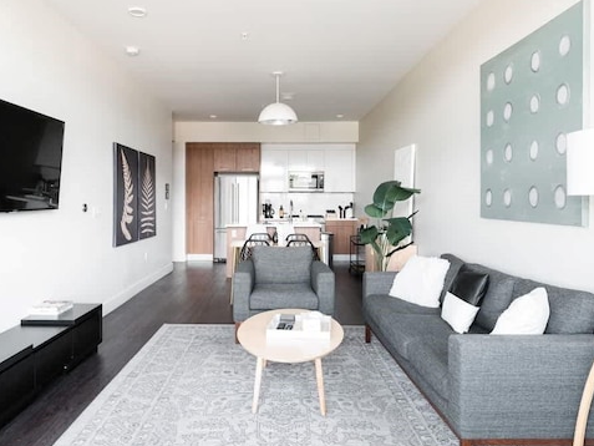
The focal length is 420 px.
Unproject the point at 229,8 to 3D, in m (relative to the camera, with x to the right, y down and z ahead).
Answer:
(-0.59, -1.87, 3.56)

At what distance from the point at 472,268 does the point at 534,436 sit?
1.57 metres

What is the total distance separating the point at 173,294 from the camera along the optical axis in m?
5.83

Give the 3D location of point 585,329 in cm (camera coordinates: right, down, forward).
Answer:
(145, 53, 223)

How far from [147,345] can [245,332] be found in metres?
1.38

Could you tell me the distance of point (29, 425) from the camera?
2.42m

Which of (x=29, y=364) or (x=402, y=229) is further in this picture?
(x=402, y=229)

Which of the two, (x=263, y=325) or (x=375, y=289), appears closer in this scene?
(x=263, y=325)

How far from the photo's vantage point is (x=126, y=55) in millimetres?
4658

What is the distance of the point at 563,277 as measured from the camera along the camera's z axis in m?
2.68

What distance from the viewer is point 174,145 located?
8979mm

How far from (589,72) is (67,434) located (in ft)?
11.6

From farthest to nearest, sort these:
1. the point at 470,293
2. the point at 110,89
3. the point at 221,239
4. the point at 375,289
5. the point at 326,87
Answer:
the point at 221,239 → the point at 326,87 → the point at 110,89 → the point at 375,289 → the point at 470,293

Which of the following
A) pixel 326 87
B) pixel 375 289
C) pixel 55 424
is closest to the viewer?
pixel 55 424

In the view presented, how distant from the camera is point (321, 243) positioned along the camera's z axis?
6420 mm

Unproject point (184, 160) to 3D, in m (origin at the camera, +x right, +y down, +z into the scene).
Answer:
(-2.45, -1.37, 8.98)

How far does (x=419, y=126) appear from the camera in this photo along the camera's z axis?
517 centimetres

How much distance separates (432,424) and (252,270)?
2.14 meters

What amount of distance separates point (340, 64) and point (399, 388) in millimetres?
3760

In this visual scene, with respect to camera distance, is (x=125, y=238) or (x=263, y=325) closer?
(x=263, y=325)

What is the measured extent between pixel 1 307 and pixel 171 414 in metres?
1.52

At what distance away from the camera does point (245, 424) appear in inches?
98.8

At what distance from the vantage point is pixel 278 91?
250 inches
